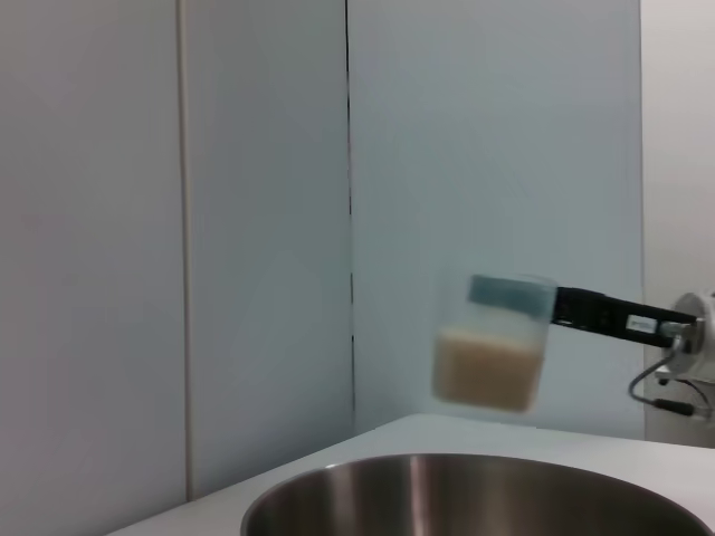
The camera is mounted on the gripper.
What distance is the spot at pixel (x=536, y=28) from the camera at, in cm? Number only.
84.7
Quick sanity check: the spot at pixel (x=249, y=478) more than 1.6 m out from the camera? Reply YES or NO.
NO
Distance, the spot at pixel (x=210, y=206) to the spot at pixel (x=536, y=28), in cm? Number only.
47.2
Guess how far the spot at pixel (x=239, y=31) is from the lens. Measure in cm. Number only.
71.5
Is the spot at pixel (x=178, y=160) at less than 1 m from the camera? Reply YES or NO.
YES
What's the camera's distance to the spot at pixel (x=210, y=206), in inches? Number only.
26.3
